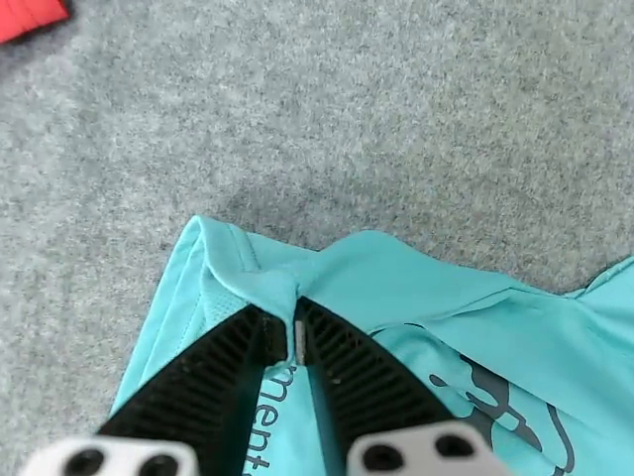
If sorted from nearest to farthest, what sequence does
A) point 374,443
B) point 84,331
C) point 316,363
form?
point 374,443 < point 316,363 < point 84,331

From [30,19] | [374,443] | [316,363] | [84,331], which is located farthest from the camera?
[84,331]

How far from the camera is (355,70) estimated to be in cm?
21.0

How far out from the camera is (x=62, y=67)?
0.20m

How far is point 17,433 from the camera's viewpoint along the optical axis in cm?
22.1

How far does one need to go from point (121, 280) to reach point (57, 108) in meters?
0.08

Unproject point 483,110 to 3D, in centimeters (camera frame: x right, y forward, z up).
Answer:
(8.6, 21.8, 5.9)

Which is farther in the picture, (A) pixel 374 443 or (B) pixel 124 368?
(B) pixel 124 368

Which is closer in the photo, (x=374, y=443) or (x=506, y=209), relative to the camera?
(x=374, y=443)

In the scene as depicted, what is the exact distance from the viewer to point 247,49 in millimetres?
205

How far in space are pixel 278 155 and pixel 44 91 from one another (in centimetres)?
10.7

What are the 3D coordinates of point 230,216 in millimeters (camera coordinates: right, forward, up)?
(-36, 215, 8)

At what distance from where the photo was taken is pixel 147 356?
0.21m

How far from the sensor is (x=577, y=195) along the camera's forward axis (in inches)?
8.93

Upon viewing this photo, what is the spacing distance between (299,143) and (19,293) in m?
0.15

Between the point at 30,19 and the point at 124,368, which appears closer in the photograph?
the point at 30,19

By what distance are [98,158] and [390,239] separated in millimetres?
139

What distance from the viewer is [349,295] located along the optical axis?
0.629 feet

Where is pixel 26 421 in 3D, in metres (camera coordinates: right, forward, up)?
(-0.136, 0.220, -0.092)

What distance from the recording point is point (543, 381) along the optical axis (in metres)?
0.21

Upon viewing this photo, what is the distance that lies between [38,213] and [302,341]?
0.15 metres

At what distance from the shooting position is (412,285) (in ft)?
0.66

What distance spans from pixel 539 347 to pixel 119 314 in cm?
20.2
